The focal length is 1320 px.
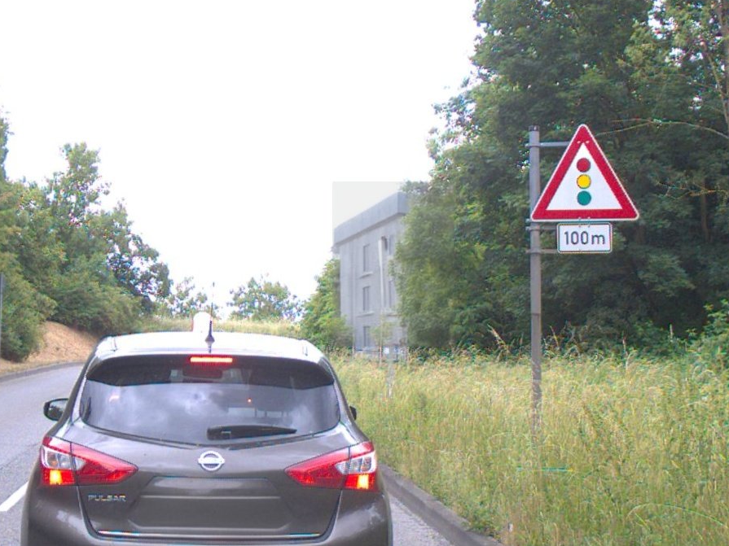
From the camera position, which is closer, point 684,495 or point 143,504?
point 143,504

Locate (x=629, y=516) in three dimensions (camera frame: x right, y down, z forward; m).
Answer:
(1.46, 1.29, 7.38)

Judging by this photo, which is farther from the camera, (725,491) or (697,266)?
(697,266)

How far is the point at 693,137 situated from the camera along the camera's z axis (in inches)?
1178

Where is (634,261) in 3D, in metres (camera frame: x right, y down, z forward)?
(6.33, -0.24, 31.71)

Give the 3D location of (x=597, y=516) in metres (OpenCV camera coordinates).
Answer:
(1.40, 1.40, 8.01)

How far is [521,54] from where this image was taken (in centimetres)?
3171

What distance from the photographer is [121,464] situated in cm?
576

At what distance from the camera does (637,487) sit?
7.64 metres

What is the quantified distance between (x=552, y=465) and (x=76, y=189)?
72.6 m

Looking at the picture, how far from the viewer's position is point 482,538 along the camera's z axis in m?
9.75

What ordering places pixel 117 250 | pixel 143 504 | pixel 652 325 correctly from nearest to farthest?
pixel 143 504
pixel 652 325
pixel 117 250

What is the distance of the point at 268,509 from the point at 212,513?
0.25 metres

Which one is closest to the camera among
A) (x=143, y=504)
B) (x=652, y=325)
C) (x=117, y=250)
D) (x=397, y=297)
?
(x=143, y=504)

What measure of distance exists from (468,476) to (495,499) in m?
0.92

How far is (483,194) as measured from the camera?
3530cm

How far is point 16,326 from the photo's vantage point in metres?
48.1

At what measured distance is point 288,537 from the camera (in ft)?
18.8

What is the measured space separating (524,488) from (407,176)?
3991cm

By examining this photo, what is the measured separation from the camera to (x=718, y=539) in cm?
604

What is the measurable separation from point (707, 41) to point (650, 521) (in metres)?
26.9

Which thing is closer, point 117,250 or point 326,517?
point 326,517

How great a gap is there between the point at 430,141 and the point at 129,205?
33223 mm
